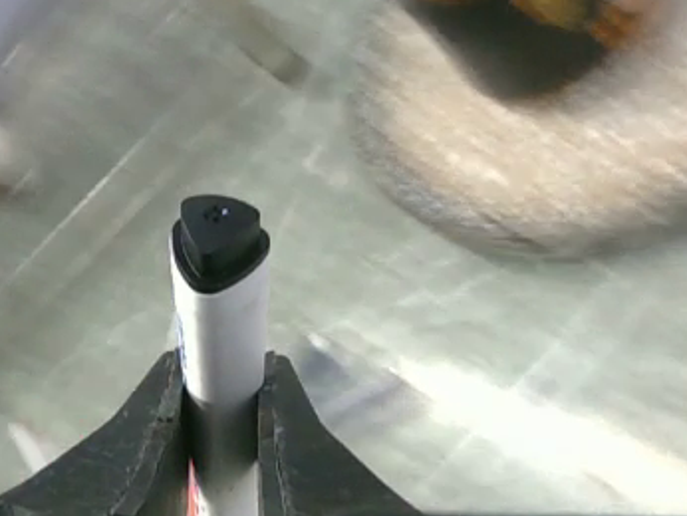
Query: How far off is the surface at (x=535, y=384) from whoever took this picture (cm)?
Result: 37.5 centimeters
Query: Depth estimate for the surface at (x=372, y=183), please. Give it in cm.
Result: 48.1 centimeters
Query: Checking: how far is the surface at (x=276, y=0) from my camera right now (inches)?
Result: 24.0 inches
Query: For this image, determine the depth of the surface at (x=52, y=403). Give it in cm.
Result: 56.5 centimeters
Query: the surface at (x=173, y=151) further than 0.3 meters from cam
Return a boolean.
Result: true
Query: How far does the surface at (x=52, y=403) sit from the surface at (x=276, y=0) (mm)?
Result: 355 millimeters
